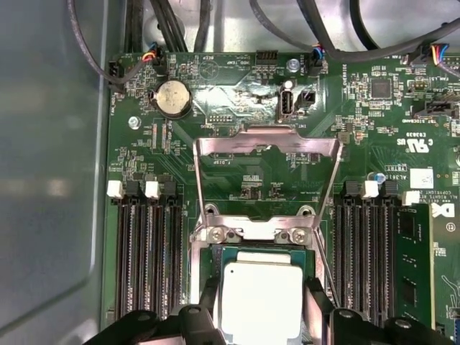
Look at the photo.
| required jaw opening for the round silvery coin battery | 0.022 m |
| Euclidean the green circuit board located at (244, 180)–the round silvery coin battery located at (174, 98) | 0.063 m |
| depth of the green circuit board | 0.166 m |
| depth at the round silvery coin battery | 0.166 m |
